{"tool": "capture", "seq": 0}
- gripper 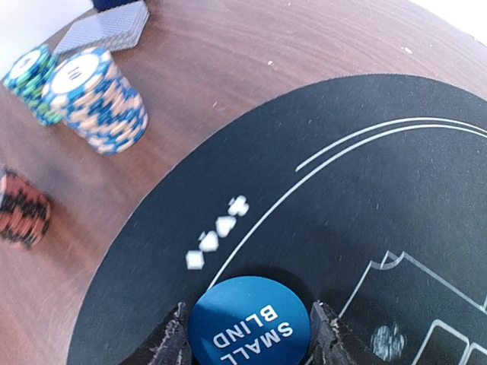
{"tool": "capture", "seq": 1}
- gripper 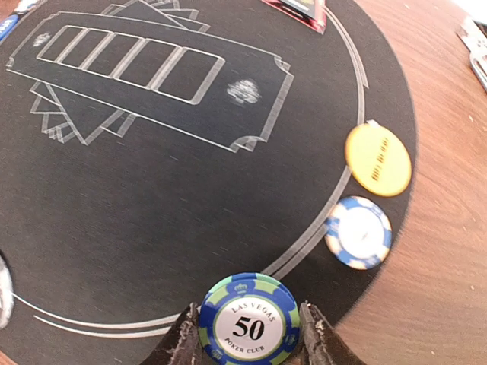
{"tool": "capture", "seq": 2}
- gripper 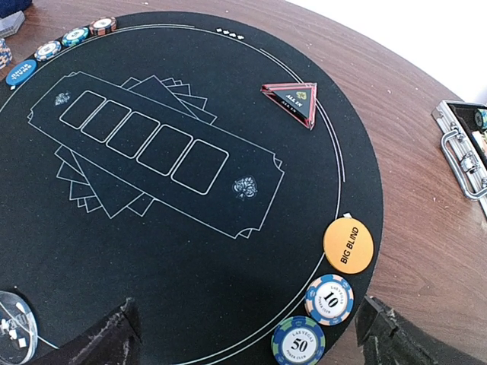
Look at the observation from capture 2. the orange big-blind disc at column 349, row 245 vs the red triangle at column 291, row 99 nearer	the orange big-blind disc
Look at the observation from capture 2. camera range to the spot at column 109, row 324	0.070 m
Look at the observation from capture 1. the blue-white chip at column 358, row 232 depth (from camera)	0.134 m
